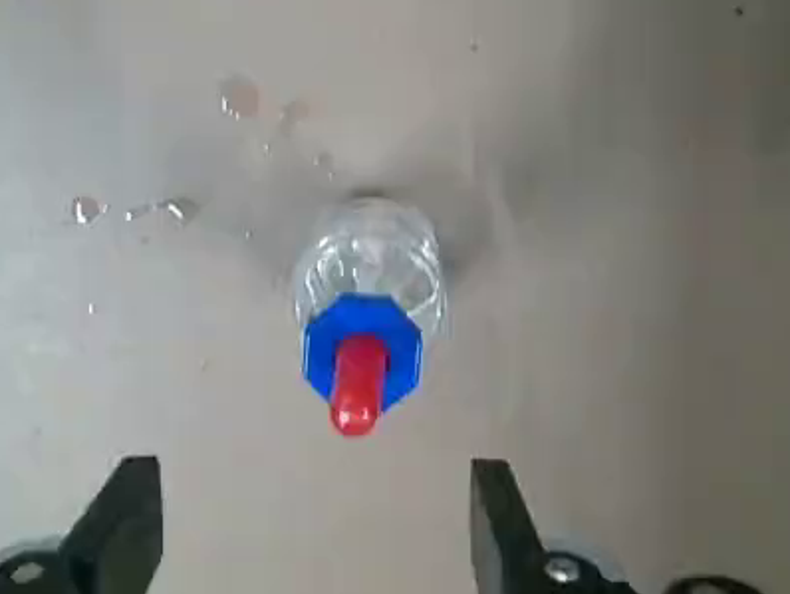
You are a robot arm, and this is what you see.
Prompt: What about the dropper bottle located at x=366, y=291, within 4.1 centimetres of the jaw tips? Return JSON.
Response: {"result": false}

